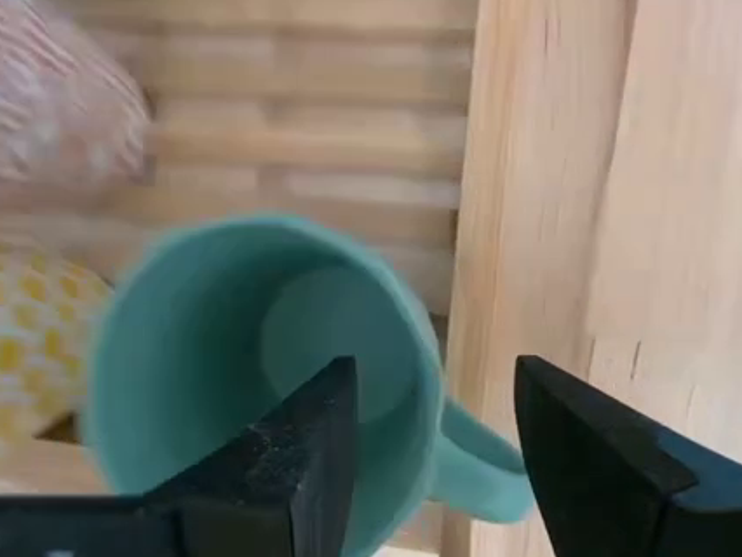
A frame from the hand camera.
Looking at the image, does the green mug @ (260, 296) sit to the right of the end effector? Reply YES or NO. NO
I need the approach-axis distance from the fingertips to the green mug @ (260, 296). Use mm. 93mm ahead.
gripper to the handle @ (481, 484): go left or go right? Right, no doubt.
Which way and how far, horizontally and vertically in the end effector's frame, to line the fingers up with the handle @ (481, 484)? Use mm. Shift 12mm to the right and 40mm down.
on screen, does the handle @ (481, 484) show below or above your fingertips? In the shot, the handle @ (481, 484) is below the fingertips.
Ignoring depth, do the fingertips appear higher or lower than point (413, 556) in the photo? The fingertips are higher in the photo.
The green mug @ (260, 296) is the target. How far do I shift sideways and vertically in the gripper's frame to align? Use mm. Move 57mm to the left and 21mm down.
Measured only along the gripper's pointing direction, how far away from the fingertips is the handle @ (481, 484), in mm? Around 17mm to go.
